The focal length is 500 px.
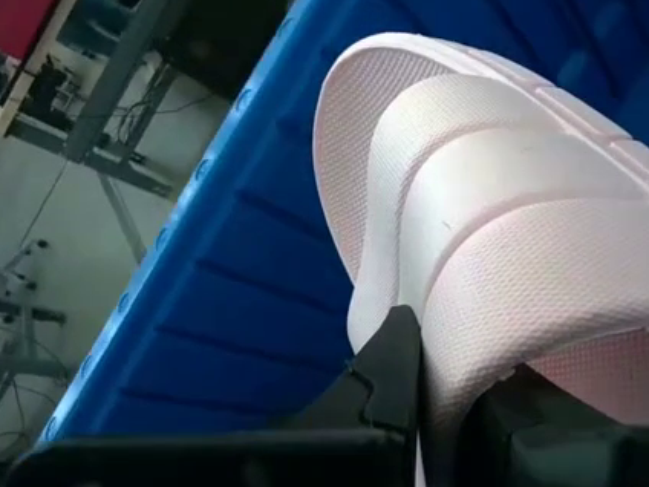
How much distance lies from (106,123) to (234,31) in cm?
86.0

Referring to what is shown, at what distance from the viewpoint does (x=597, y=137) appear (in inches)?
3.96

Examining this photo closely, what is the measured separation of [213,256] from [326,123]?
7.6 cm

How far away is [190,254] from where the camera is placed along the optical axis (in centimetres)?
20.2

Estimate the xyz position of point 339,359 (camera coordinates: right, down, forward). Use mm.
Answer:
(8, 59, 254)

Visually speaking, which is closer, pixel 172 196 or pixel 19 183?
pixel 172 196

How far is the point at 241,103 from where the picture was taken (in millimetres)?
193

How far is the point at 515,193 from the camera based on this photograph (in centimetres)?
8.9

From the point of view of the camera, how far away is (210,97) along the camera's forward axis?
2.844 meters

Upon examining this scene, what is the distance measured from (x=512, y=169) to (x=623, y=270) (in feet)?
0.099

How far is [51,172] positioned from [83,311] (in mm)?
2017

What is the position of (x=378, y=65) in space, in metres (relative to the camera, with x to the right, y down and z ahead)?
(0.016, -0.051, 0.142)

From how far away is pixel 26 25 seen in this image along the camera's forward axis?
218.6 cm

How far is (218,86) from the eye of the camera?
2.455 meters

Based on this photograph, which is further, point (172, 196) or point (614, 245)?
point (172, 196)

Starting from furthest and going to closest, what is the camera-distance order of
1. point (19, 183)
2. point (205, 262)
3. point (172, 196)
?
point (19, 183)
point (172, 196)
point (205, 262)

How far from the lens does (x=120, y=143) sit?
291.0 centimetres

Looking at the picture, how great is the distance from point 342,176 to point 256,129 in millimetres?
47

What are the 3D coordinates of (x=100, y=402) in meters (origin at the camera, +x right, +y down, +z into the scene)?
(-0.091, 0.065, 0.212)

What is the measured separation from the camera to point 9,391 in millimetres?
3133

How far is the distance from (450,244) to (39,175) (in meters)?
5.403

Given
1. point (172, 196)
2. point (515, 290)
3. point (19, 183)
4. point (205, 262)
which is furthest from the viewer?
point (19, 183)

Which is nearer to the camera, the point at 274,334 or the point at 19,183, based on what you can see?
the point at 274,334
